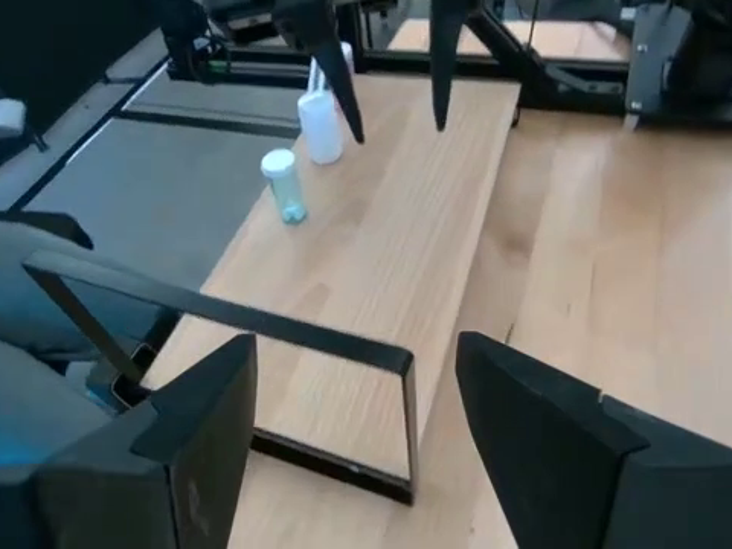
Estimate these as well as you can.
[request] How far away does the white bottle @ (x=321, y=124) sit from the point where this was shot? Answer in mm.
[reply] 440
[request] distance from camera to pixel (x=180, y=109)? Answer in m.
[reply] 2.304
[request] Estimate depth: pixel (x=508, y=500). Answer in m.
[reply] 0.094
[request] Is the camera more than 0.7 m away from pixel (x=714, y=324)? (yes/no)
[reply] no
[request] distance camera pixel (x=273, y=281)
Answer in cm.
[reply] 38.3
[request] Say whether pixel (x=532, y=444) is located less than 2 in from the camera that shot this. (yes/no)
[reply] no
